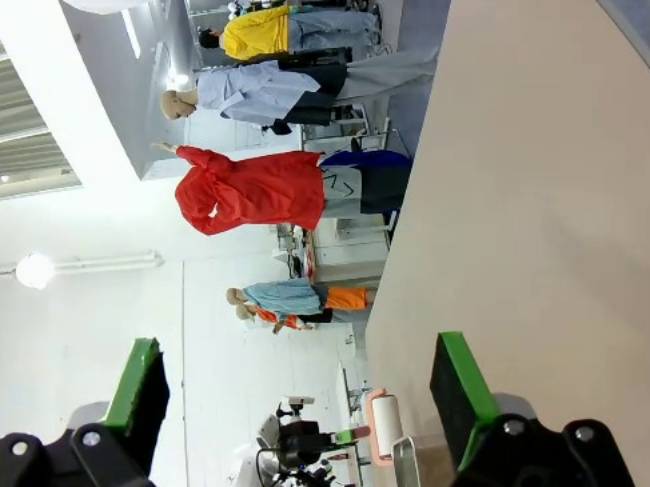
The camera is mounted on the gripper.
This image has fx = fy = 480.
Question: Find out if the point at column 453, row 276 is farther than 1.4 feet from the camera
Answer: yes

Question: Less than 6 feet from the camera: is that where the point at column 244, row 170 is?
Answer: no

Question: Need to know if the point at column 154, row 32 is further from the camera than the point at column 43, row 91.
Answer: yes

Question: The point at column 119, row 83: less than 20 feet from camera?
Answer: yes

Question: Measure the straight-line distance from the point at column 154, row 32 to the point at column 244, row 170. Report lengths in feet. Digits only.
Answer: 7.8

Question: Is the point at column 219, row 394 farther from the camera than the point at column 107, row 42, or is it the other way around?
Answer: point at column 219, row 394

